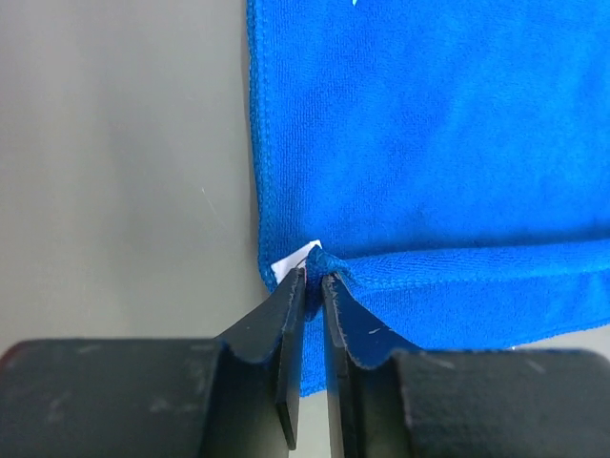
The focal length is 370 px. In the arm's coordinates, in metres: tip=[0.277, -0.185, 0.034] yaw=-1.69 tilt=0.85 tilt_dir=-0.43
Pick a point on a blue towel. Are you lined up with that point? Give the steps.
Blue towel: at (431, 135)
Where the gripper would land, going straight down: (312, 277)
Offset right in the picture ≈ 0.063 m
Offset up in the picture ≈ 0.061 m
Picture right, in the arm's axes = (cos(yaw), sin(yaw)) = (cos(-1.69), sin(-1.69)) = (-0.119, -0.993)
Picture up, in the arm's axes = (-sin(yaw), cos(yaw)) = (0.993, -0.119)
Move = offset right × picture right + offset up × picture up = 0.063 × (-0.119, -0.993) + 0.061 × (0.993, -0.119) = (0.053, -0.070) m
Goal = tip + move = (0.277, -0.185) + (0.053, -0.070) = (0.330, -0.255) m
Distance to move = √(0.053² + (-0.070)²) = 0.088 m
Lined up (within 0.02 m)? 0.088 ≥ 0.02, so no
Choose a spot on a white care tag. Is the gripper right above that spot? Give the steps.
White care tag: at (287, 264)
Where the gripper would land, going straight down: (312, 277)
Offset right in the picture ≈ -0.007 m
Offset up in the picture ≈ 0.003 m
Picture right, in the arm's axes = (cos(yaw), sin(yaw)) = (cos(-1.69), sin(-1.69)) = (-0.119, -0.993)
Picture up, in the arm's axes = (-sin(yaw), cos(yaw)) = (0.993, -0.119)
Move = offset right × picture right + offset up × picture up = -0.007 × (-0.119, -0.993) + 0.003 × (0.993, -0.119) = (0.004, 0.007) m
Goal = tip + move = (0.277, -0.185) + (0.004, 0.007) = (0.281, -0.178) m
Distance to move = √(0.004² + 0.007²) = 0.008 m
Lined up (within 0.02 m)? 0.008 < 0.02, so yes
